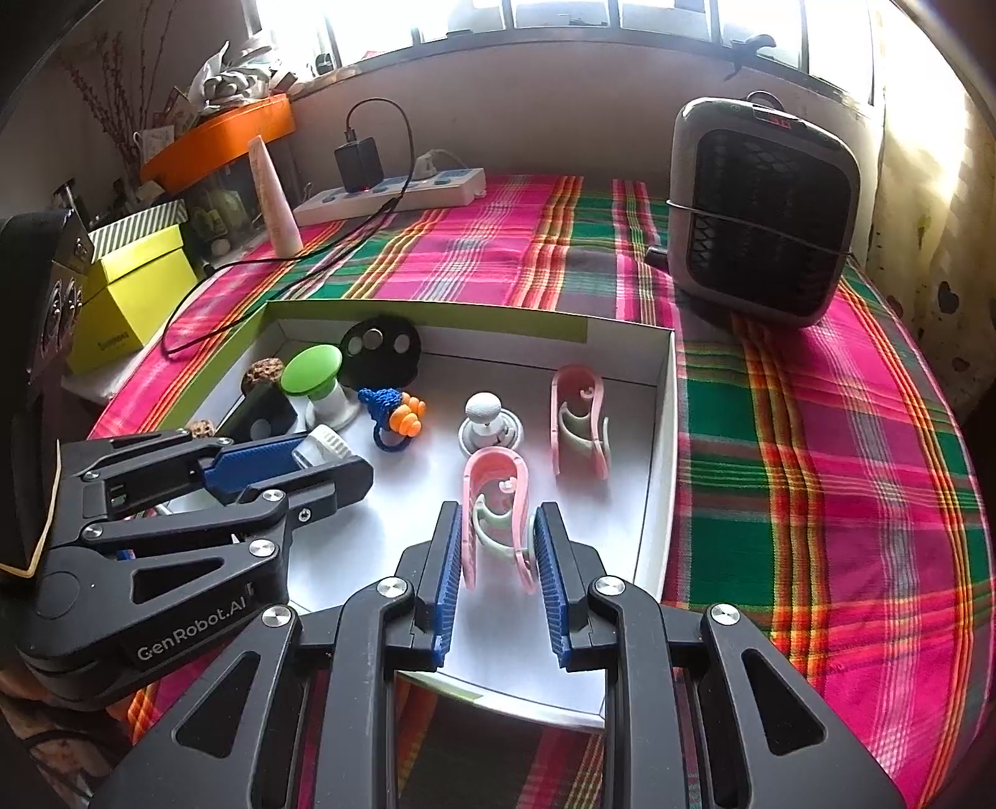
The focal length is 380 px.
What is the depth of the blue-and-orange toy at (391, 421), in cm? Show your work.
Physical size: about 2.8 cm
Edge pixels: (391, 388), (391, 451)
Size in pixels = 451 - 388 = 63 px
Depth = focal length * physical size / size in pixels = 380 * 2.8 / 63 = 16.9 cm
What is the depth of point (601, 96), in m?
0.351
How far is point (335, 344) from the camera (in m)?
0.221
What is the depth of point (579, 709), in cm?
9.3
